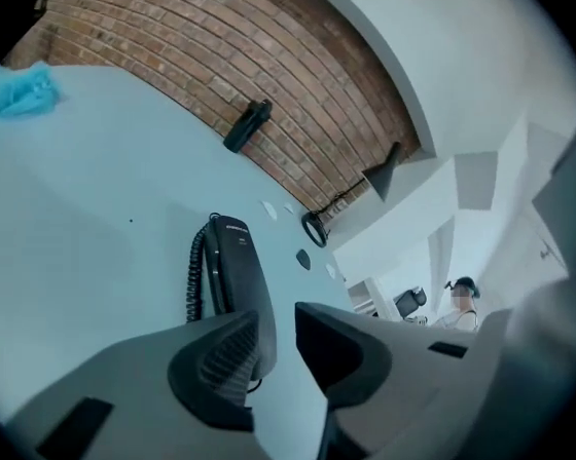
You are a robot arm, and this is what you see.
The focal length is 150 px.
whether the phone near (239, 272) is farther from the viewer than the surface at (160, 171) No
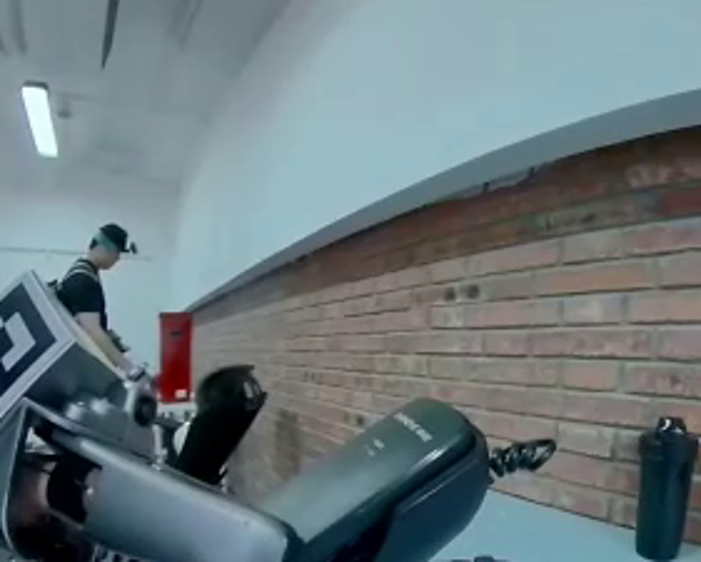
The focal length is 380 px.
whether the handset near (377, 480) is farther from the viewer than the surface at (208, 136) No
